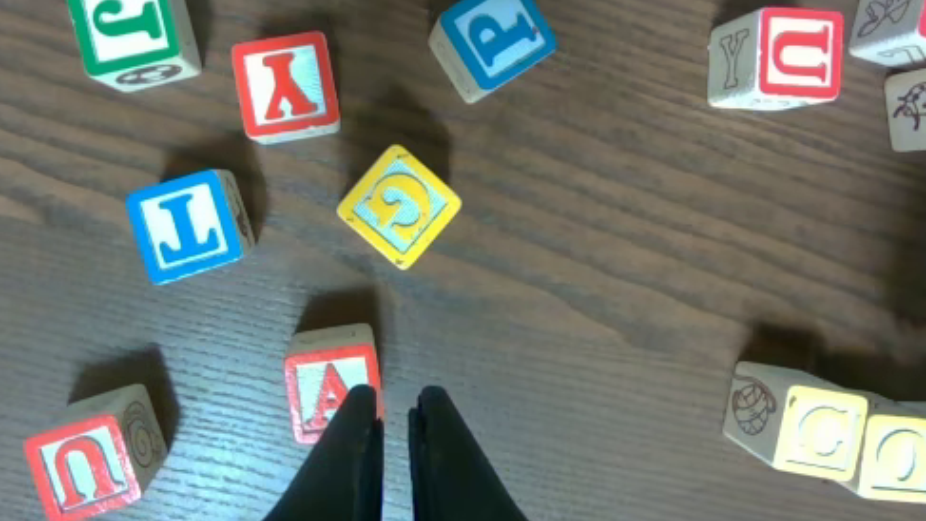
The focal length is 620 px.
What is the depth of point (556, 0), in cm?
23.2
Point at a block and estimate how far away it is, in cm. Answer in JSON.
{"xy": [491, 37], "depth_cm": 19.9}
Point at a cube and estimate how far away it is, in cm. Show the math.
Location: (398, 208)
Edge pixels: (363, 175), (435, 238)
Size in the image = √((435 − 363)² + (238 − 175)²) = 96 px
True size ≈ 3.1 cm
Depth = focal length × true size / size in the image = 620 × 3.1 / 96 = 20.0 cm
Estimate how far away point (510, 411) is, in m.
0.234
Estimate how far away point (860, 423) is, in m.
0.212
